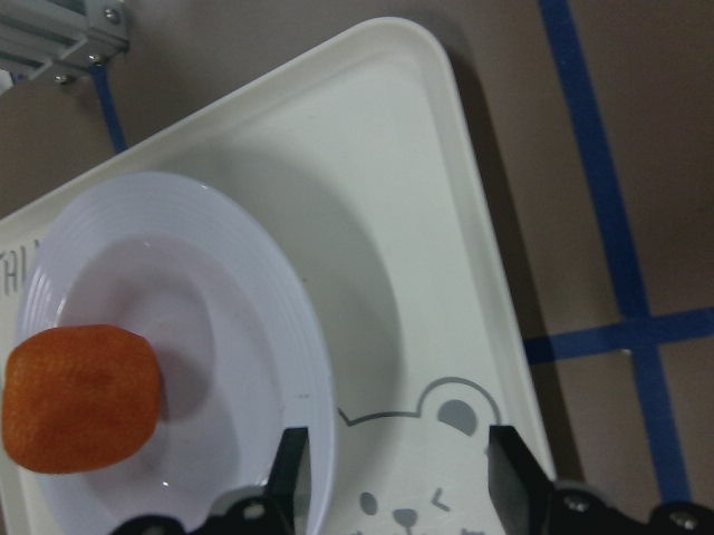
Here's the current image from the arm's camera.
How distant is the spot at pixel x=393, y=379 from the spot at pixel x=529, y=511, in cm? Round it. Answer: 12cm
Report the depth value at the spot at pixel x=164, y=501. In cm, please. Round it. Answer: 29cm
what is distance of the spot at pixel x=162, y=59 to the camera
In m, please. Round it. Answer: 0.28m
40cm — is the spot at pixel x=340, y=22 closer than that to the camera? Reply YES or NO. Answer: YES
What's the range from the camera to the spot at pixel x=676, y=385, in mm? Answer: 175mm
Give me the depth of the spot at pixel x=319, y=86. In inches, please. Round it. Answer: 9in
